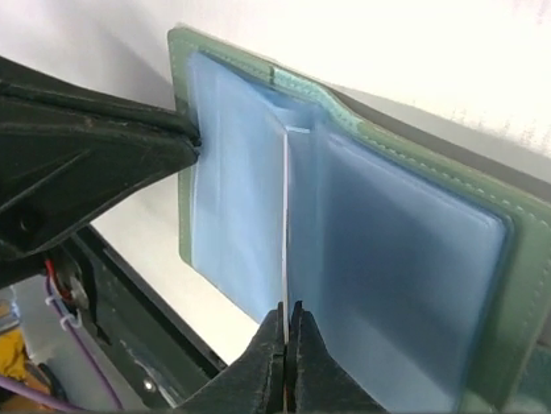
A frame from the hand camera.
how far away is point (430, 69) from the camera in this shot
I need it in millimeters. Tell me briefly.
It's about 121 mm away.
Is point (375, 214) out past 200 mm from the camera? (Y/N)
N
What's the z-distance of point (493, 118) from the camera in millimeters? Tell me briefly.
About 113 mm.
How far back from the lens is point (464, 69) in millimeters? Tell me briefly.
115 mm from the camera.
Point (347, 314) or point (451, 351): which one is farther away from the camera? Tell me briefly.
It's point (347, 314).
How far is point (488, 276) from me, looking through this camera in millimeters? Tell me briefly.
113 mm, roughly.
